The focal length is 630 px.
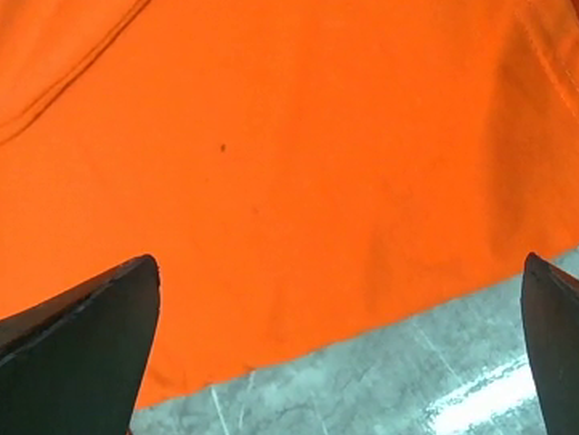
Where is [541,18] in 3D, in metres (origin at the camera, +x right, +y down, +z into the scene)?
(0.086, -0.068, 0.205)

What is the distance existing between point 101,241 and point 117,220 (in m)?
0.025

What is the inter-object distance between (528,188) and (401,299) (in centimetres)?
8.0

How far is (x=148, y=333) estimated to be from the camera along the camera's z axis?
14.6 centimetres

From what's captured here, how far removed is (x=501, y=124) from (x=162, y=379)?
268 mm

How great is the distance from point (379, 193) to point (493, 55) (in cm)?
7.9

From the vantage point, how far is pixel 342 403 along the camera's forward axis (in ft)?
1.045

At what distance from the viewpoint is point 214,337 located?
1.192 ft

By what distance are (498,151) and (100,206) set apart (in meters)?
0.256

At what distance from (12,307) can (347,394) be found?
298 mm

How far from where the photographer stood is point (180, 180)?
1.150ft

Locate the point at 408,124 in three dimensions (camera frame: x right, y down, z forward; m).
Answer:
(0.049, -0.039, 0.257)

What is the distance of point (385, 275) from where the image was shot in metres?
0.282

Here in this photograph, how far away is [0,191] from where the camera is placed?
466 millimetres

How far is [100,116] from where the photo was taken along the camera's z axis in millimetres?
378

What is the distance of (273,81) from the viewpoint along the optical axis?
0.971 feet

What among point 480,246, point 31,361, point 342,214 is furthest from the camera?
point 342,214

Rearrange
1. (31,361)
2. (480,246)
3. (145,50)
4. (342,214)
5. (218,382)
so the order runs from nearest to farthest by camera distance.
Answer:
1. (31,361)
2. (480,246)
3. (342,214)
4. (145,50)
5. (218,382)

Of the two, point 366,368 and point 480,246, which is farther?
point 366,368

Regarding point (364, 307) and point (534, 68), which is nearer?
point (534, 68)

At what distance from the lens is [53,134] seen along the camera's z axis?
410 mm

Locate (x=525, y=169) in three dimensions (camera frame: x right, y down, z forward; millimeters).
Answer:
(88, -18, 228)

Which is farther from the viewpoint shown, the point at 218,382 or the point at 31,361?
the point at 218,382
